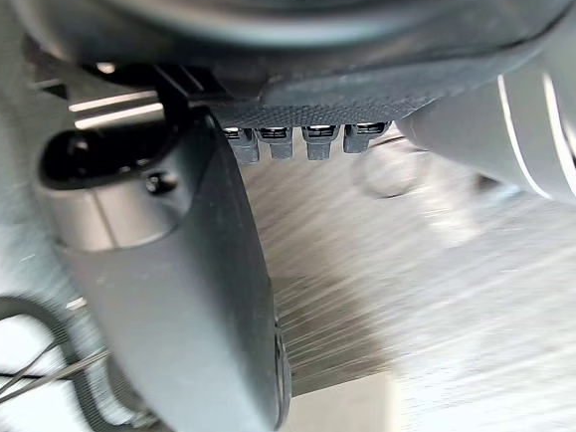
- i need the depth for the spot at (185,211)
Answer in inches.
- 2.0 in
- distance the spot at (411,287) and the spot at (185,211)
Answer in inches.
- 28.0 in
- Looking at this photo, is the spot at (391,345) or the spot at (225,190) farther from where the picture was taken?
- The spot at (391,345)
